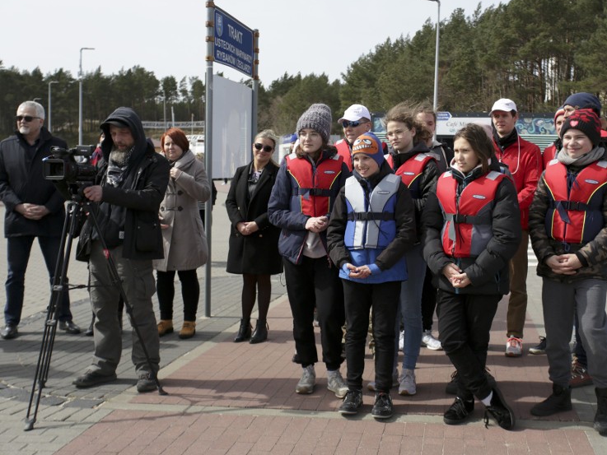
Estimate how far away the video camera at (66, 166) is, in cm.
441.8
